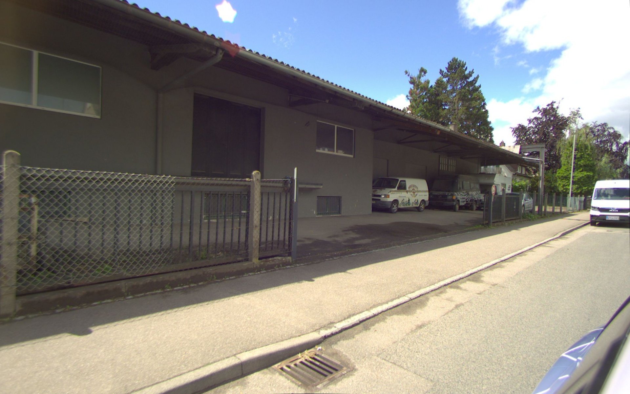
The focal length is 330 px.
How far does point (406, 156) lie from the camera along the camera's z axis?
2135cm

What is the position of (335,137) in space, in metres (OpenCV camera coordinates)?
(1.36, -2.95, 17.74)

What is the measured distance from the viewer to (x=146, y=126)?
9.04m

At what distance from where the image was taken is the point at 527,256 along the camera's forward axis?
324 inches

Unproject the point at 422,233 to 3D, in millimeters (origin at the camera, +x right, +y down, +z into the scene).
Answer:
(3711, 1279, 10862)

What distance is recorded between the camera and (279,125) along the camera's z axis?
40.1ft

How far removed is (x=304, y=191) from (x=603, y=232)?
12.8 meters

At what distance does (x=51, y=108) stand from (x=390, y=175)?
16.6 meters

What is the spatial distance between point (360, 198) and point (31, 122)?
1216cm

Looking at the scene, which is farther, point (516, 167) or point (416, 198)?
point (516, 167)

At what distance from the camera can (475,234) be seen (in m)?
11.2

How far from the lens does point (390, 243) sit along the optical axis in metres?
8.60

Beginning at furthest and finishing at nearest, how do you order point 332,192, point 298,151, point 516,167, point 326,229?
point 516,167 → point 332,192 → point 298,151 → point 326,229

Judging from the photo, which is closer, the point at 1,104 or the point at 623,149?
the point at 1,104

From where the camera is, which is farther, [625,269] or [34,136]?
[34,136]

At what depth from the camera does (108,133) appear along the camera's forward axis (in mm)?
8388

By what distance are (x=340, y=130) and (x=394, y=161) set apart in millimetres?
6869

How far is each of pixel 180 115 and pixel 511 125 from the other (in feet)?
206

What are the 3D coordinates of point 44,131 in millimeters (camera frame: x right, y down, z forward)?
(-6161, -1366, 7542)

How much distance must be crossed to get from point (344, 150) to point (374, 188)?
137 inches

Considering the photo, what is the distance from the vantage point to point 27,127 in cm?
732

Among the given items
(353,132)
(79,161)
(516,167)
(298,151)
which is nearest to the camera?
(79,161)

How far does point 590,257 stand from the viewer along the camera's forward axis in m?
8.06
